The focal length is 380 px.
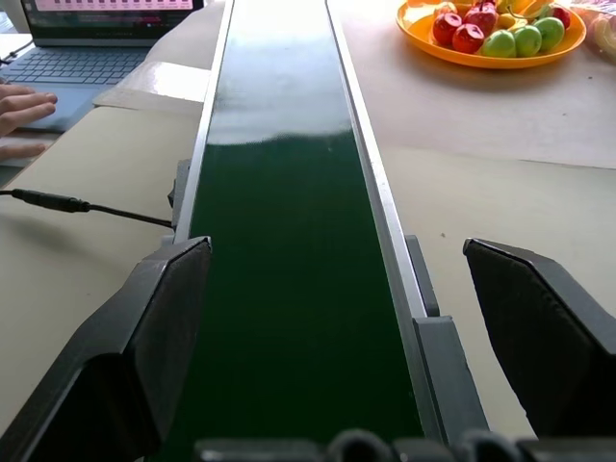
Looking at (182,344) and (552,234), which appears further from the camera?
(552,234)

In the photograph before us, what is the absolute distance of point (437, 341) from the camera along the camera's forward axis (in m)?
0.11

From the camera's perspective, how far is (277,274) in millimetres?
135

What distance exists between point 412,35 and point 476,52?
0.205ft

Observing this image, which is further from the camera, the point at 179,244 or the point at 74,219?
the point at 74,219

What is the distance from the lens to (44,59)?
588 millimetres

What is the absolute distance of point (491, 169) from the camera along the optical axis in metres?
0.25

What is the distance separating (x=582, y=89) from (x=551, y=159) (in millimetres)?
115

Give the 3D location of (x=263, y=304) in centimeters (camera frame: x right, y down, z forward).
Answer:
(-1.5, 2.4, 12.6)

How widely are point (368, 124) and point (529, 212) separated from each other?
0.11 m

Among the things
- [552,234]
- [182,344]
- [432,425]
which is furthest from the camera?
[552,234]

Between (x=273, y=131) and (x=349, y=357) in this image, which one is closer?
(x=349, y=357)

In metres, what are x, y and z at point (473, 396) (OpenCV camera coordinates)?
(0.044, 0.043, 0.099)

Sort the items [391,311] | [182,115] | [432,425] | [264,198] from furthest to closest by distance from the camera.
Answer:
[182,115], [264,198], [391,311], [432,425]

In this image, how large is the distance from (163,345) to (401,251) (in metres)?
0.09

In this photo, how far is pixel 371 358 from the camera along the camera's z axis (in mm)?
115

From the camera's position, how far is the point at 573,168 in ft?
0.81

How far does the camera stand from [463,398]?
0.325 feet

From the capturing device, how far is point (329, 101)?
20.0 centimetres

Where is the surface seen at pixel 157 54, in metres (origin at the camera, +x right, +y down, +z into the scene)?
(-0.145, -0.173, 0.365)

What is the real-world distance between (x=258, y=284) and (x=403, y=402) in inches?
2.33

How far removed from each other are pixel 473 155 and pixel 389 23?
24.1 cm

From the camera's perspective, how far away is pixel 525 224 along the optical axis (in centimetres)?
21.4
